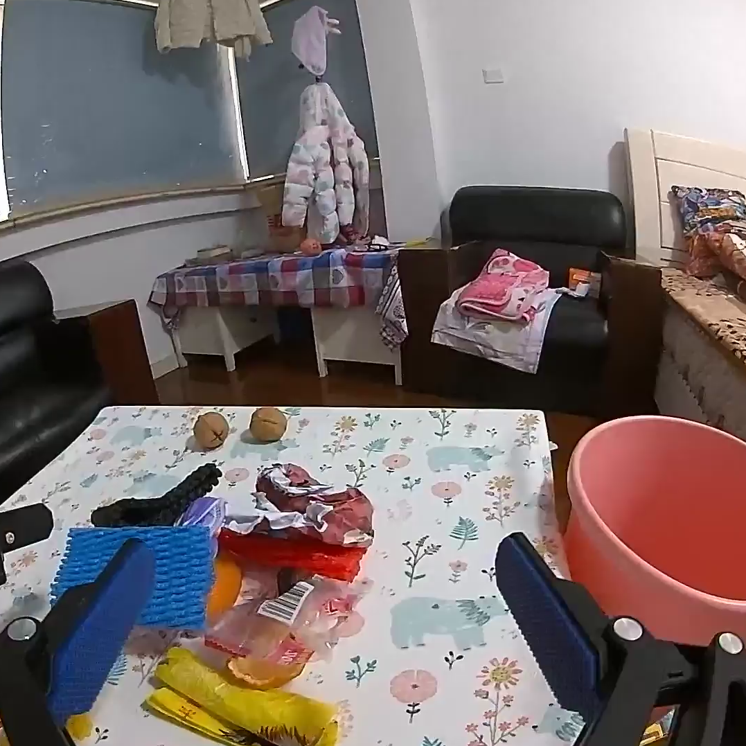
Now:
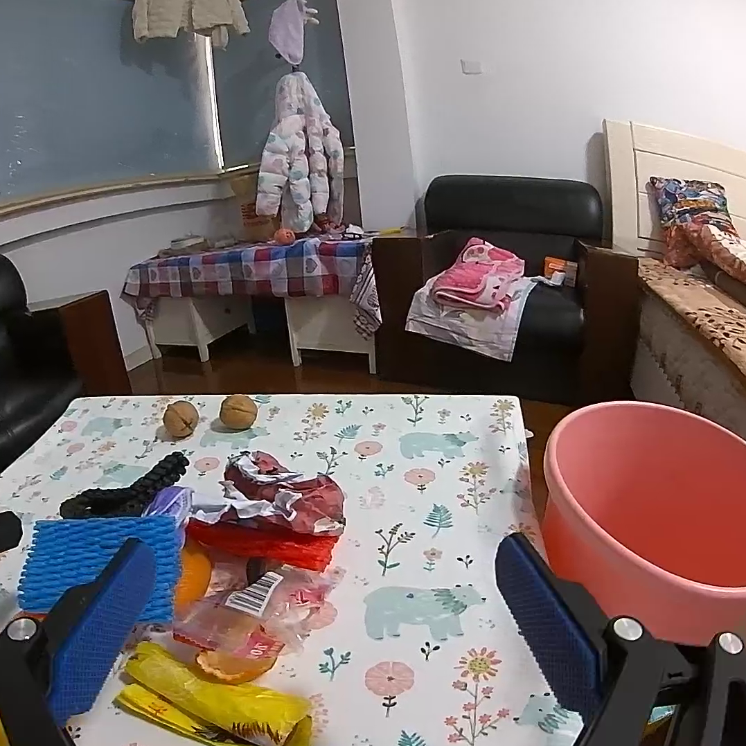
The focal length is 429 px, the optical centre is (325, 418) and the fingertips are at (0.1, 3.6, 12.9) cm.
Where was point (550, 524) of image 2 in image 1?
[572, 536]
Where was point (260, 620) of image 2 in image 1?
[291, 628]
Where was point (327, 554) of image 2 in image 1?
[355, 565]
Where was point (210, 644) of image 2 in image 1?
[242, 650]
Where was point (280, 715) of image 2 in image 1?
[307, 719]
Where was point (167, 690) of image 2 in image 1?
[196, 694]
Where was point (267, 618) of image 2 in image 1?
[298, 627]
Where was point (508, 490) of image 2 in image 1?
[532, 503]
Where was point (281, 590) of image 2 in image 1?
[312, 599]
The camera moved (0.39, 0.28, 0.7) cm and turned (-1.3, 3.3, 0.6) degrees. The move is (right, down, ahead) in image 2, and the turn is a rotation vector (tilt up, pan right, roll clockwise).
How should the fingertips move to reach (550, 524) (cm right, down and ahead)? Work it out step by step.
Match in image 1: (572, 536)
Lens distortion: too large to triangulate
Estimated depth ≈ 24.0 cm
Right of the camera ≈ 14.3 cm
Down from the camera ≈ 6.8 cm
From the fingertips = (right, down, depth) − fingertips = (14.3, 6.8, 24.0) − (0.1, 3.6, 12.9) = (14.2, 3.2, 11.1) cm
If I closed now, would that point be between the fingertips? no
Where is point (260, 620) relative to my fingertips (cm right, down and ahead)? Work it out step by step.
Match in image 1: (291, 628)
Lens distortion: too large to triangulate
Estimated depth ≈ 17.2 cm
Right of the camera ≈ -2.9 cm
Down from the camera ≈ 8.9 cm
From the fingertips = (right, down, depth) − fingertips = (-2.9, 8.9, 17.2) − (0.1, 3.6, 12.9) = (-3.0, 5.3, 4.3) cm
If I closed now, would that point be between the fingertips? no
